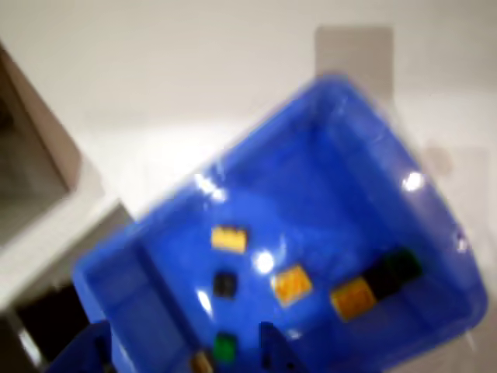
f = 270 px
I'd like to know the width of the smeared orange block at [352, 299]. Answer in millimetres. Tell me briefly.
Close to 30 mm.

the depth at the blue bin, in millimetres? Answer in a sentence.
It's about 213 mm away.

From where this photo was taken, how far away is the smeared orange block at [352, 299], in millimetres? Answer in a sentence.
Its depth is about 205 mm.

